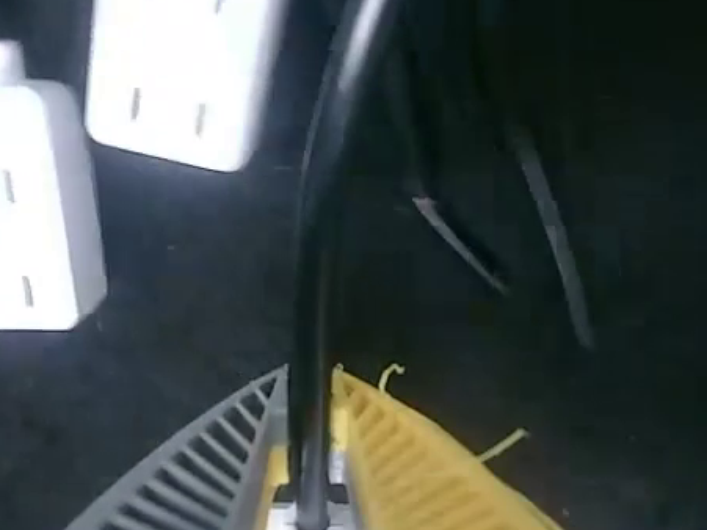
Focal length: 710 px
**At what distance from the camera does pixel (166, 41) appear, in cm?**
Roughly 13.6 centimeters.

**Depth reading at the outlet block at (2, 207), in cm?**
The outlet block at (2, 207) sits about 15.1 centimeters away.

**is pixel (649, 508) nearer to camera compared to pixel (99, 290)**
No.

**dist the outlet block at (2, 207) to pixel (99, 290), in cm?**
They're about 2.6 centimeters apart.

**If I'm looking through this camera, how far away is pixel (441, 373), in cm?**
The camera is 17.9 centimeters from pixel (441, 373).

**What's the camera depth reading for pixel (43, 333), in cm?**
Maybe 18.4 centimeters.

